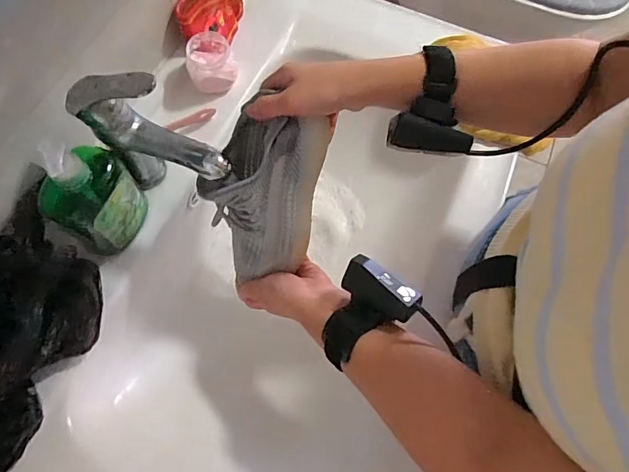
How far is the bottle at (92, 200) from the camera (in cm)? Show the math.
Edge pixels: (47, 170), (140, 231)
Real span ≈ 10.9 cm
Span in the image = √((140 − 47)² + (231 − 170)²) = 111 px
Focal length ≈ 450 px
Distance from the camera = focal length × real span ÷ span in the image = 450 × 10.9 ÷ 111 = 44.2 cm
